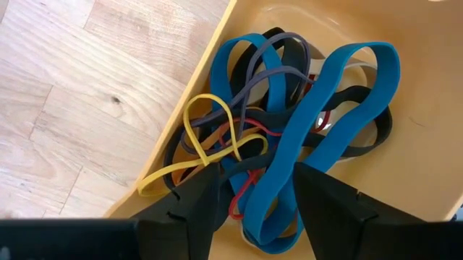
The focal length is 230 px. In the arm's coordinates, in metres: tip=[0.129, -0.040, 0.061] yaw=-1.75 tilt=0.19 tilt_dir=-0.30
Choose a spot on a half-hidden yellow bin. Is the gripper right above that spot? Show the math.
Half-hidden yellow bin: at (409, 173)
Spot straight below the gripper: (248, 150)
Offset right in the picture ≈ 0.089 m
Offset up in the picture ≈ -0.008 m
Picture right, in the arm's axes = (cos(yaw), sin(yaw)) = (cos(-1.75), sin(-1.75)) = (-0.178, -0.984)
Picture up, in the arm's axes = (-sin(yaw), cos(yaw)) = (0.984, -0.178)
Move = offset right · picture right + offset up · picture up = 0.089 · (-0.178, -0.984) + (-0.008) · (0.984, -0.178) = (-0.024, -0.086) m
Goal = tip + move = (0.129, -0.040) + (-0.024, -0.086) = (0.105, -0.126) m
Length of the move = √((-0.024)² + (-0.086)²) = 0.089 m
Lined up (within 0.02 m)? 0.089 ≥ 0.02, so no
